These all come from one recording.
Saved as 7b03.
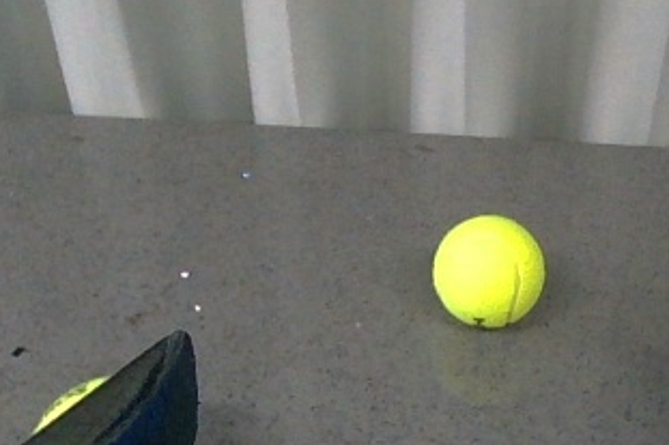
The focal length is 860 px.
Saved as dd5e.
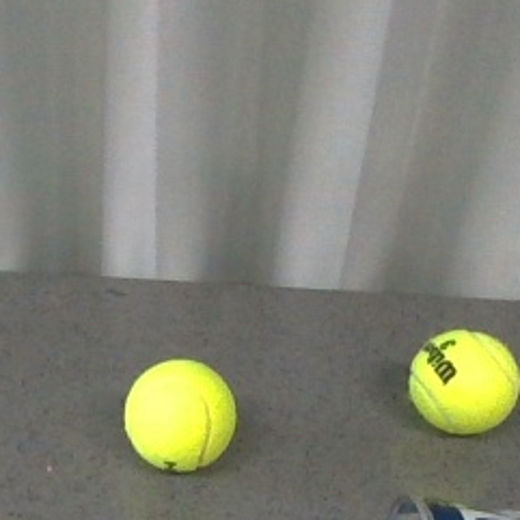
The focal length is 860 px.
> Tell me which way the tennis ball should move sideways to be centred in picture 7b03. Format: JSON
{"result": "left"}
